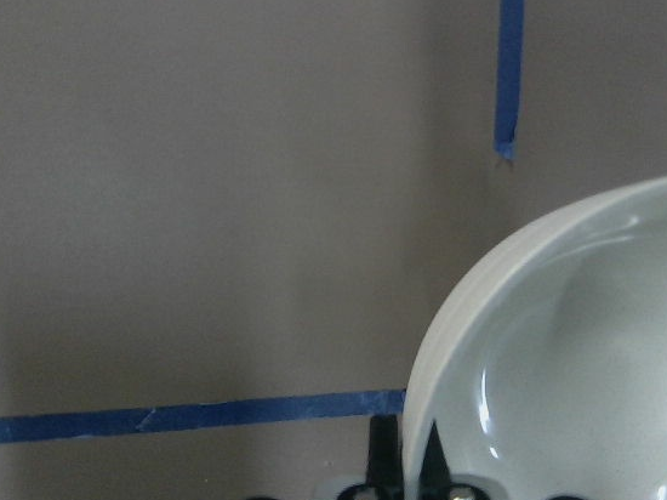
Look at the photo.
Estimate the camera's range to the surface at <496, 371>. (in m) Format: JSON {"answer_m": 0.194}
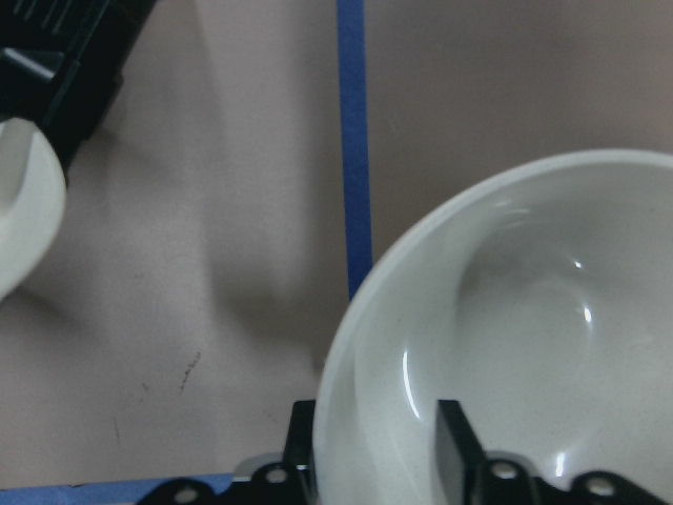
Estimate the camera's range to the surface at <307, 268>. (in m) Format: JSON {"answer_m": 0.193}
